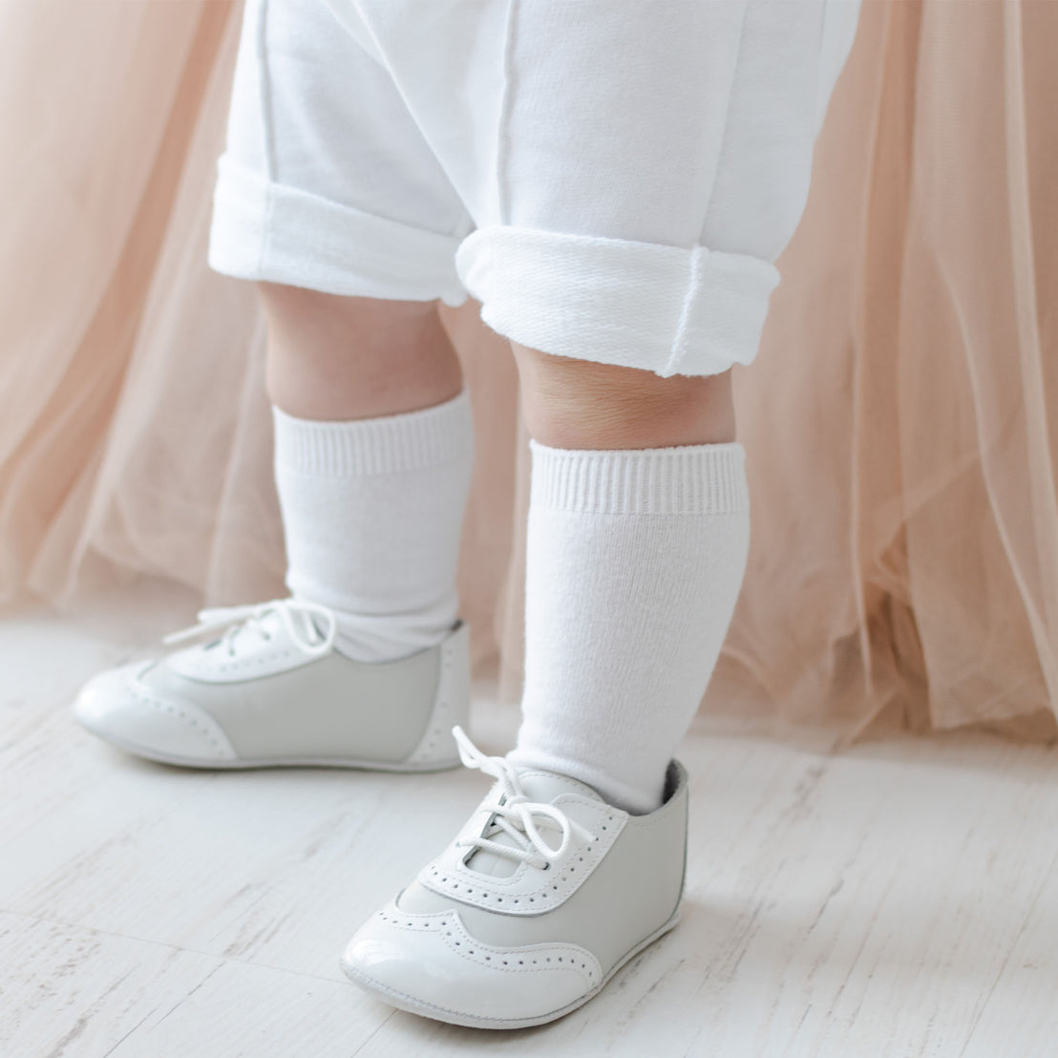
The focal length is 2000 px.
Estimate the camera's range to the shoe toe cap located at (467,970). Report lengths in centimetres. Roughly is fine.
Roughly 55 centimetres.
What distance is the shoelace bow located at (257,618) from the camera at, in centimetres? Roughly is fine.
Maybe 73 centimetres.
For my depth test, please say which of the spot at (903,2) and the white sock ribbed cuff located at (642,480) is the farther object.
It's the spot at (903,2).
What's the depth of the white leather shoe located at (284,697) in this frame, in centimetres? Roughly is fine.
Roughly 70 centimetres.
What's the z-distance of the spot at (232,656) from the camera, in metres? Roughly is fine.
Its depth is about 0.71 metres.
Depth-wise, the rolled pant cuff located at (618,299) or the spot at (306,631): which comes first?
The nearer one is the rolled pant cuff located at (618,299).
